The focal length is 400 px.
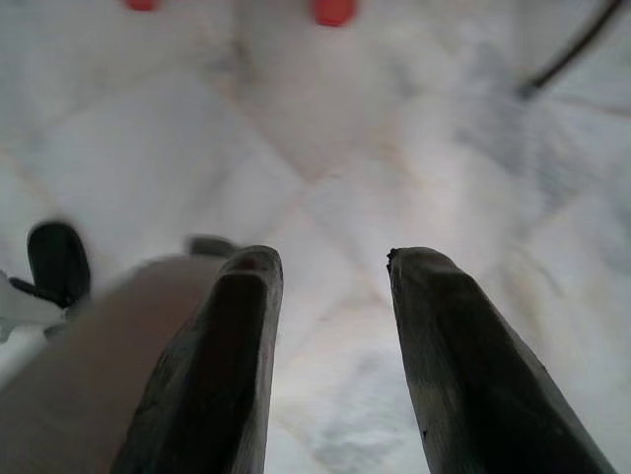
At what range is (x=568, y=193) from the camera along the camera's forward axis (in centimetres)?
61.6

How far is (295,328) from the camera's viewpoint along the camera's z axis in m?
0.612

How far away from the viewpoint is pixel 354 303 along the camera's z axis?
2.008 ft

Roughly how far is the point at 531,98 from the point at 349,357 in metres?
0.488

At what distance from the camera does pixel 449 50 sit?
59.3 centimetres

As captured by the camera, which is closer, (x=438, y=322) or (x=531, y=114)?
(x=438, y=322)

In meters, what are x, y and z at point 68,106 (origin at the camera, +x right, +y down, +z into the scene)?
(-0.360, -0.188, 0.583)

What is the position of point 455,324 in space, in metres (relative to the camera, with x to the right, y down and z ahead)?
(0.023, 0.014, 0.064)

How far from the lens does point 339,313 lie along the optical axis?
61.2 cm

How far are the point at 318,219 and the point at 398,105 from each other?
0.688 feet

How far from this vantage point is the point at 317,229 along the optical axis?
1.982 feet

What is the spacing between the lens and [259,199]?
59.9cm

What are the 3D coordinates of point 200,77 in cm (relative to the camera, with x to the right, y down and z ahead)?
(-16.6, -23.1, 58.5)

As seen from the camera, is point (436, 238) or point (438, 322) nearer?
point (438, 322)

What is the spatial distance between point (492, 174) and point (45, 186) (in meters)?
0.673

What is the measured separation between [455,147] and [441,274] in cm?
57.8

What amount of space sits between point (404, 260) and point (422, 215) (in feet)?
1.772

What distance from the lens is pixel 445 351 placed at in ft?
0.206

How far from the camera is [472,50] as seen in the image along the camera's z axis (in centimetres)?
59.5

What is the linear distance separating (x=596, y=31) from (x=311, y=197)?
0.415 metres
